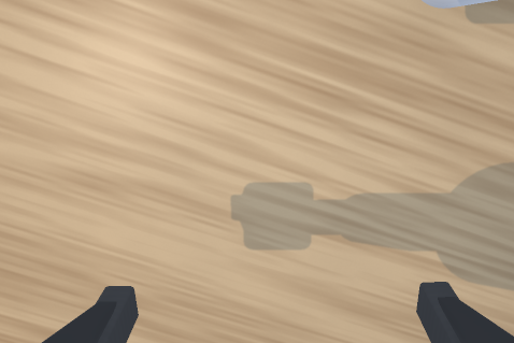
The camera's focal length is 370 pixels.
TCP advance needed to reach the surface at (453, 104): 7.3 cm
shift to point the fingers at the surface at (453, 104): right by 8.6 cm; up by 5.0 cm
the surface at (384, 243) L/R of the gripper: right
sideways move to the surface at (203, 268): left by 4.0 cm
